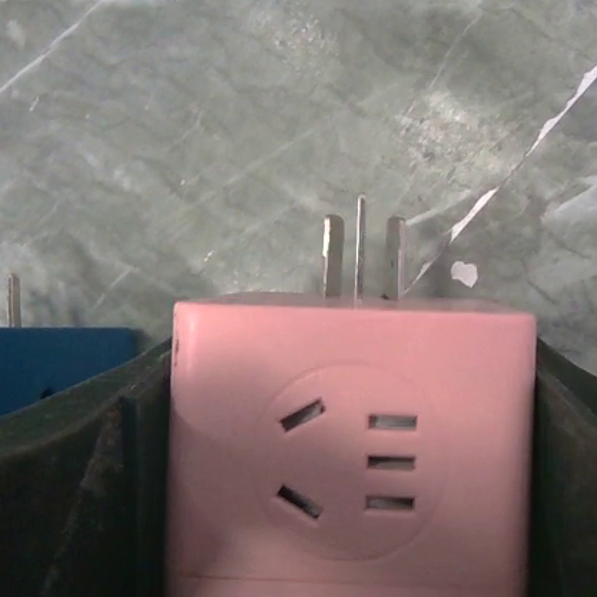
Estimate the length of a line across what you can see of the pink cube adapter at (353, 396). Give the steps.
True span ≈ 5.8 cm
Endpoints: (171, 396), (531, 396)
Span in the image = 531 − 171 = 360 px
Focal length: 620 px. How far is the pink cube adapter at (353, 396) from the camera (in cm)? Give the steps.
Depth = focal length × true span ÷ span in the image = 620 × 5.8 ÷ 360 = 10.0 cm
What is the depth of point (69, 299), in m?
0.191
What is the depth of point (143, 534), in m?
0.095
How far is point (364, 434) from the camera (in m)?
0.099
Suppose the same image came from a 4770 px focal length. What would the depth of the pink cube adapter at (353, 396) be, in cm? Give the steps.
Depth = focal length × true span ÷ span in the image = 4770 × 5.8 ÷ 360 = 76.8 cm
